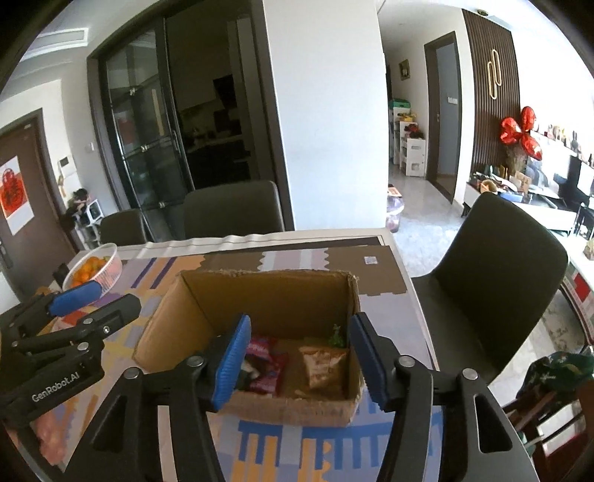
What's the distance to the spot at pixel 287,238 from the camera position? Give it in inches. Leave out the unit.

24.1

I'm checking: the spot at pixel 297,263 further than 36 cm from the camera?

Yes

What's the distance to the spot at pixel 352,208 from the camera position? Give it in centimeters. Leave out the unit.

138.0

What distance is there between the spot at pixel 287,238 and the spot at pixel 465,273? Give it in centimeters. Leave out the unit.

54.2

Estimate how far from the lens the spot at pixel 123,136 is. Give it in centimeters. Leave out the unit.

125.6

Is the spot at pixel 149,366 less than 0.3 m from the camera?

Yes

